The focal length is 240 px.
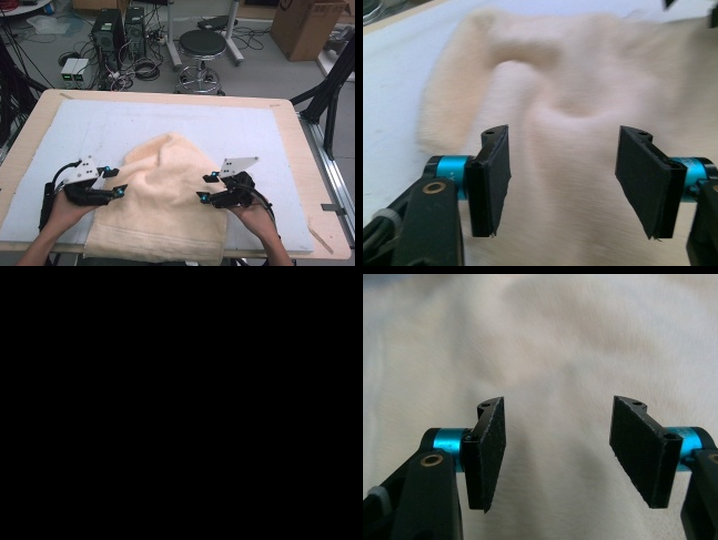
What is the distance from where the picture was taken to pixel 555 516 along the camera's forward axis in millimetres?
141

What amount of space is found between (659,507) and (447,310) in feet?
0.831

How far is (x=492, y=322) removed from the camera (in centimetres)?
23.2

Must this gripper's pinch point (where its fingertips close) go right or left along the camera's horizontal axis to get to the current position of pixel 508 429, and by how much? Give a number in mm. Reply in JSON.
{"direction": "left", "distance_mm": 28}

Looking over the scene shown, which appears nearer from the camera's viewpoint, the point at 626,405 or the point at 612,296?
the point at 626,405

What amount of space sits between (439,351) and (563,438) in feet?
0.450

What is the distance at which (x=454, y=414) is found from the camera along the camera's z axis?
0.592 ft

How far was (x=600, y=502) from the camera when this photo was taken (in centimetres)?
14.4

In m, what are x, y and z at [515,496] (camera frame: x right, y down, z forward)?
(-0.015, 0.055, 0.147)

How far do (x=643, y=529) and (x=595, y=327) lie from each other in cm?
16.7

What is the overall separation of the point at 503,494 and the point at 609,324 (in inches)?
6.93

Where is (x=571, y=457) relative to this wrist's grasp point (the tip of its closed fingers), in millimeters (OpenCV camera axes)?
(14, 27, 47)

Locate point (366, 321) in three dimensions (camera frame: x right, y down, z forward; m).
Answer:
(-0.182, -0.090, 0.246)

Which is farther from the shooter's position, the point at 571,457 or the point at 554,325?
the point at 554,325

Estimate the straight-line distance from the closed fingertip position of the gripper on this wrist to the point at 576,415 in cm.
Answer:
6.7

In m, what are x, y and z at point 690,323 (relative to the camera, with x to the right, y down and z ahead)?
(0.139, -0.078, 0.226)

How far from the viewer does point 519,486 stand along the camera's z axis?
0.150m

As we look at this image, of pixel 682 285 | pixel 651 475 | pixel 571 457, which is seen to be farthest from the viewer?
pixel 682 285

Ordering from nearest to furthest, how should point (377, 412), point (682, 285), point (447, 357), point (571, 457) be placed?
point (571, 457), point (377, 412), point (447, 357), point (682, 285)

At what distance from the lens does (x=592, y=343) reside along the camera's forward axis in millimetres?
215

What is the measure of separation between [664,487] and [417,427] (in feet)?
0.536

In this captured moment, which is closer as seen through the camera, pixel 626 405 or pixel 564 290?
pixel 626 405

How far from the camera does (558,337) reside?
21.9 centimetres

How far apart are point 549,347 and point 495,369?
52 mm

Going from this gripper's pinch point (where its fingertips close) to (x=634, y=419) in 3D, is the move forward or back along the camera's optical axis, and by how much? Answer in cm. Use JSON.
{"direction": "back", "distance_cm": 2.3}

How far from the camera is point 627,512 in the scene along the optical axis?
141 millimetres

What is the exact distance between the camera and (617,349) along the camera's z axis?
0.691 feet
